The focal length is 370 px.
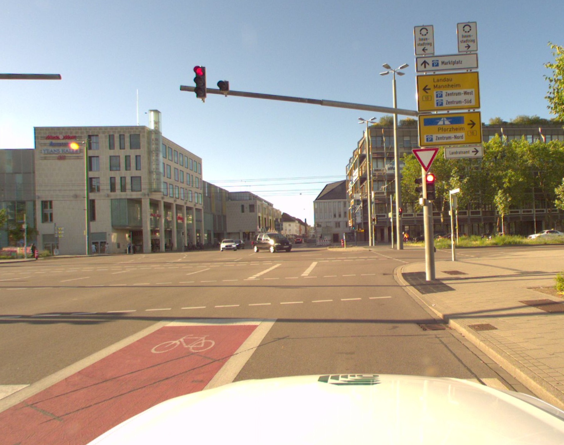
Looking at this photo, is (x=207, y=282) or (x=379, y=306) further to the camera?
(x=207, y=282)

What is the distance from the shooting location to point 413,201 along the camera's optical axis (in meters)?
64.5

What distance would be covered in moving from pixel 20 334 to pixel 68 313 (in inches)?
70.4

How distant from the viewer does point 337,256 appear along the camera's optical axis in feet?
79.5

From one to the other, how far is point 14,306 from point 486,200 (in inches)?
2299

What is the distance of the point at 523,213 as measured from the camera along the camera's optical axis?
62.6 metres

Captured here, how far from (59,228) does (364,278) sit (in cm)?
6376

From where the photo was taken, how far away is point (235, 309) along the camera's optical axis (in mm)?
7972

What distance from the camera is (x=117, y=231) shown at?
69223mm

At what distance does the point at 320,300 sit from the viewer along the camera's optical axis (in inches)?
336

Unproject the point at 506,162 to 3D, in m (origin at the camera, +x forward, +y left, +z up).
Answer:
(54.02, -35.55, 9.49)

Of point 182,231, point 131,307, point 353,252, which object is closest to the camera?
point 131,307

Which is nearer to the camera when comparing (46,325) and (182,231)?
(46,325)

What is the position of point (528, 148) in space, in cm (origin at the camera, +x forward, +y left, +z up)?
(4981, -3640, 1085)

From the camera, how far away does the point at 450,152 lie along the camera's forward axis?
1075cm

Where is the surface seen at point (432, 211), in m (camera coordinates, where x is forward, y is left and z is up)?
(63.29, -27.19, 1.87)

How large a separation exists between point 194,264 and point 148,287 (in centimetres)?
1081

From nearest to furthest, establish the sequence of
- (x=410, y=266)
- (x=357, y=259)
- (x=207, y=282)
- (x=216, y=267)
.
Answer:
(x=207, y=282), (x=410, y=266), (x=216, y=267), (x=357, y=259)

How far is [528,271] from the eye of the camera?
36.7 feet

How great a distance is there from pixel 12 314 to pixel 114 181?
63137 millimetres

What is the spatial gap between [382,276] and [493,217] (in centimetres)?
6142

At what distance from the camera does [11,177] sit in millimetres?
69061

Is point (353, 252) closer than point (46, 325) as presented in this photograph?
No
